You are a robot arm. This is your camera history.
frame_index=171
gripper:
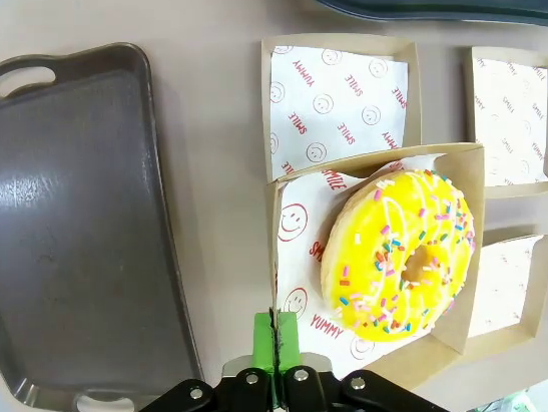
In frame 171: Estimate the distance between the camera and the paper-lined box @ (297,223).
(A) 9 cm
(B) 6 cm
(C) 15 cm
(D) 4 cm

(C) 15 cm

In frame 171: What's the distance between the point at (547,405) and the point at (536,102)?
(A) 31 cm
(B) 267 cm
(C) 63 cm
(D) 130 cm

(C) 63 cm

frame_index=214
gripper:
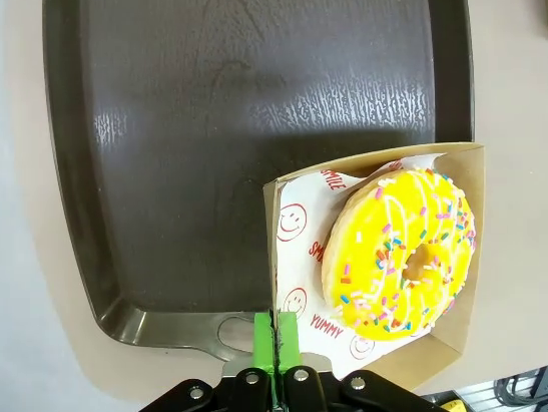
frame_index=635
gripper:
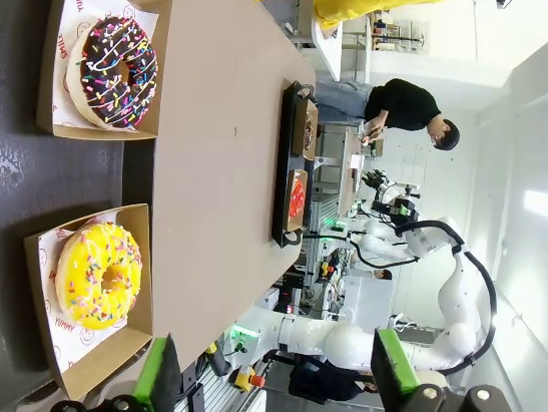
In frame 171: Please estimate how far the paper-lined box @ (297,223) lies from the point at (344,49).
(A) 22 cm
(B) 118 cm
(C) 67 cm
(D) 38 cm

(A) 22 cm

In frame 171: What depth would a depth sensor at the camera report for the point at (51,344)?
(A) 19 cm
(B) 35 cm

(B) 35 cm

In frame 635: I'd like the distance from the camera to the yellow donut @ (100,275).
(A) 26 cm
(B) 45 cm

(A) 26 cm

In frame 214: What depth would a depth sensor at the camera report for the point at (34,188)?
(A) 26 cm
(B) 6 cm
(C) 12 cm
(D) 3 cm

(A) 26 cm

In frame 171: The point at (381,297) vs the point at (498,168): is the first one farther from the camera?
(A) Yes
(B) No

(B) No

